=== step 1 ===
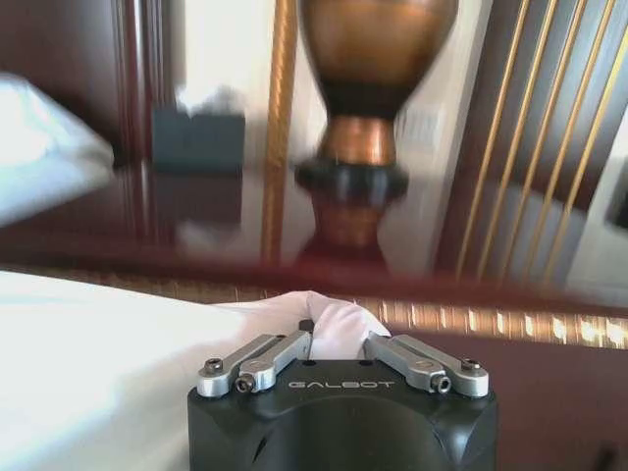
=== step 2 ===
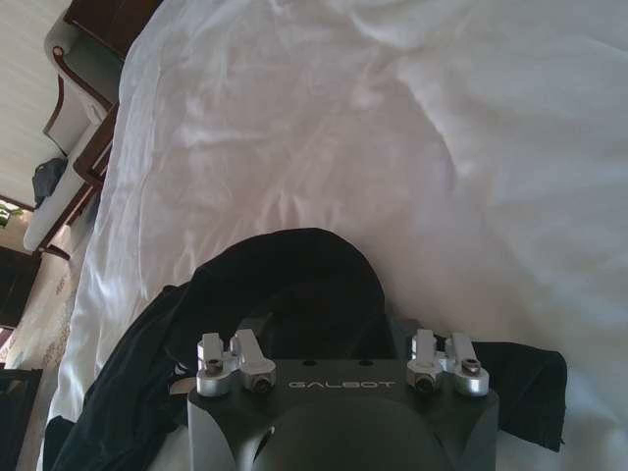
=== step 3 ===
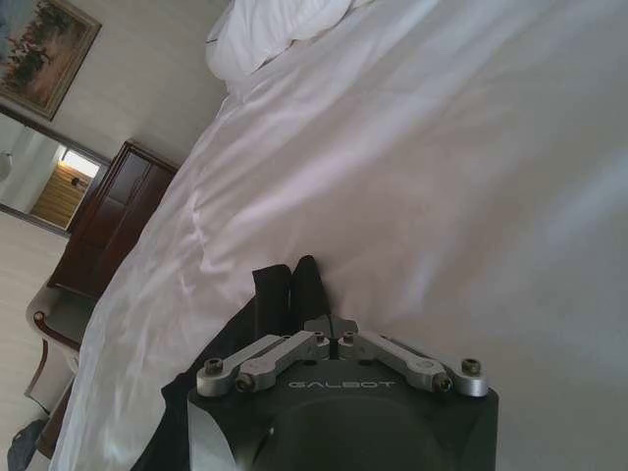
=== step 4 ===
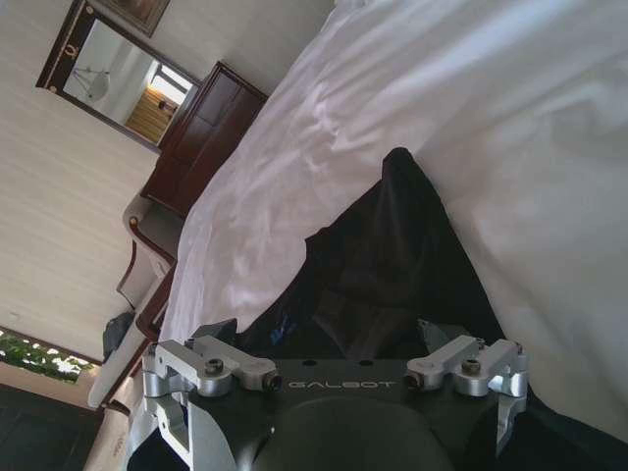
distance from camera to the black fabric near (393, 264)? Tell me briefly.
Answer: 32.2 cm from the camera.
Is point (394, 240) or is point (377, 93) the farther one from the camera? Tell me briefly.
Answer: Looks like point (377, 93).
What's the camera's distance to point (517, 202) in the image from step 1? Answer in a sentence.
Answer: The camera is 55.6 cm from point (517, 202) in the image from step 1.
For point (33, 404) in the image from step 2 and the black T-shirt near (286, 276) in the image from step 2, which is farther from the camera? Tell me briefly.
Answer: Point (33, 404) in the image from step 2, I'd say.
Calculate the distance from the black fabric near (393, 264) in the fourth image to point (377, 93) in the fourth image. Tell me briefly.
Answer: Approximately 28.1 cm.
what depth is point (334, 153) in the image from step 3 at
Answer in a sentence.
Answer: It's about 35.8 cm away.
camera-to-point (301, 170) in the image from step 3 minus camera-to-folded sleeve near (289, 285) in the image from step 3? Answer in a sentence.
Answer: Point (301, 170) in the image from step 3 is 8.5 cm farther back.
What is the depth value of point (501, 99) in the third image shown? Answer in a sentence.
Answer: That's 24.1 cm.
